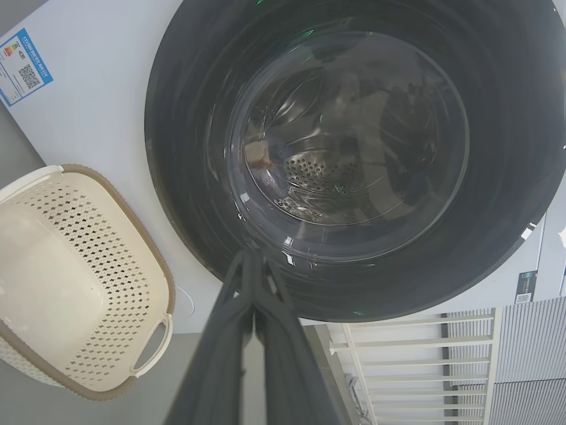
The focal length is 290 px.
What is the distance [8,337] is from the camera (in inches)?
9.61

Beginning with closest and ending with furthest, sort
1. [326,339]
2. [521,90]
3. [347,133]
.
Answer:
[521,90] → [347,133] → [326,339]

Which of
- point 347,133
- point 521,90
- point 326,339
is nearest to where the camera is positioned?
point 521,90

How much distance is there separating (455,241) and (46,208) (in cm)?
57.7

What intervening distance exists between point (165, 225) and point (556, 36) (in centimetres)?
50.3

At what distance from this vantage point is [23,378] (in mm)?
355

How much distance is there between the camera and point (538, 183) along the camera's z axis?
30.4 cm

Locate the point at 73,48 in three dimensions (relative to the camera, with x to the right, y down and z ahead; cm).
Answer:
(-26.5, -20.9, 33.2)

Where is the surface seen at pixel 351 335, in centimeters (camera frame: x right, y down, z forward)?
(35.6, 64.6, 155.6)

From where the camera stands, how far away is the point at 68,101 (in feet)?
1.213

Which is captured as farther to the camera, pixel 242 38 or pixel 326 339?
pixel 326 339

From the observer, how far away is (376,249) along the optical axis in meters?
0.413

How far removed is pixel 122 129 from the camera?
37.9 centimetres

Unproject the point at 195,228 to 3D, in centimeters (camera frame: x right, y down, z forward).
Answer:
(-12.1, 2.3, 38.9)

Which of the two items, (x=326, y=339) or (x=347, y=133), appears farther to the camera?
(x=326, y=339)

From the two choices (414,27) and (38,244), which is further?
(38,244)

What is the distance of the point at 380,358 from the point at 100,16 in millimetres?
1809

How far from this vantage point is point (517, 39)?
0.811 feet

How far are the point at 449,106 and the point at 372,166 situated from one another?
0.109 m

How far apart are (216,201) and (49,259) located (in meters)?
0.297

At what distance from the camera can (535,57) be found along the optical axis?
250mm

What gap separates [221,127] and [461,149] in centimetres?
28.1

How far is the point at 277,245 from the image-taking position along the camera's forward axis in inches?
17.37
